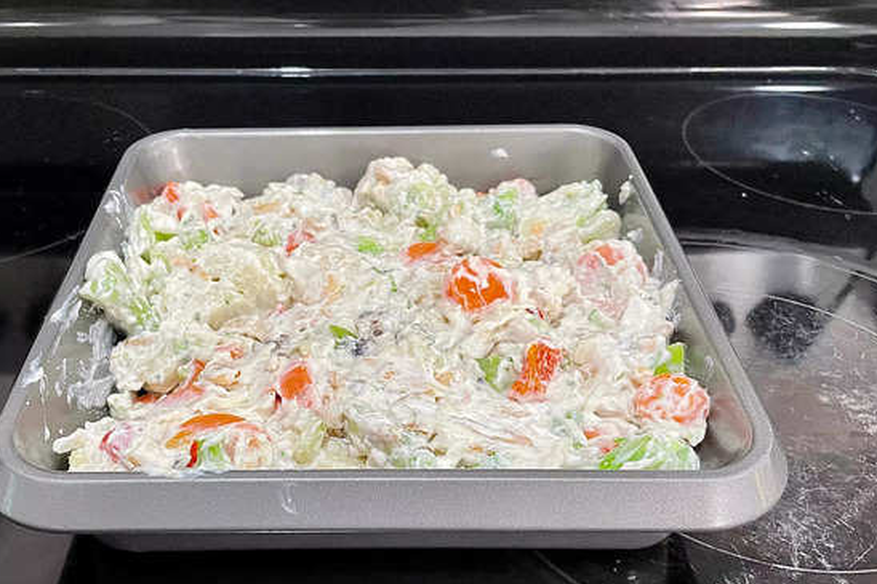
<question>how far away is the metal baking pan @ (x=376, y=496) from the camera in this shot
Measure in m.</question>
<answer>0.300 m.</answer>
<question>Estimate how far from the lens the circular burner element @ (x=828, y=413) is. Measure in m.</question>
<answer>0.398 m.</answer>
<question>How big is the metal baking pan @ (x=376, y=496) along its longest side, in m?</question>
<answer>0.216 m.</answer>
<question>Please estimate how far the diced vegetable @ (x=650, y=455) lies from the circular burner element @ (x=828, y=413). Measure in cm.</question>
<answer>11.8 cm.</answer>
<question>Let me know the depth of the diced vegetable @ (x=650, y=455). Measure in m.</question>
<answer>0.320 m.</answer>
